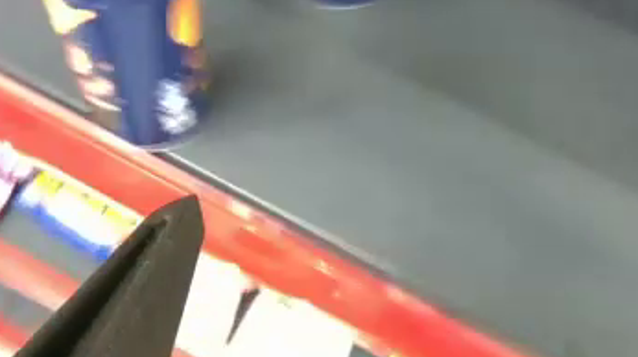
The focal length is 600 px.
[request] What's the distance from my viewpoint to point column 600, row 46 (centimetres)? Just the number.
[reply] 46.5
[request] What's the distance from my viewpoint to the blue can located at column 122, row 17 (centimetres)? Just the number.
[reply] 28.7
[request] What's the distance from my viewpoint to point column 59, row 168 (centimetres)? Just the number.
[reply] 39.6
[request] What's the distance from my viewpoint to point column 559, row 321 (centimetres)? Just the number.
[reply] 32.4
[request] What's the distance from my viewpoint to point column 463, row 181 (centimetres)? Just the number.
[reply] 37.9
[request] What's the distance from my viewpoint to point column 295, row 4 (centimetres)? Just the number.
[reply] 46.8
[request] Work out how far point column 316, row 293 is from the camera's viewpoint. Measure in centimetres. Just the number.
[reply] 34.5
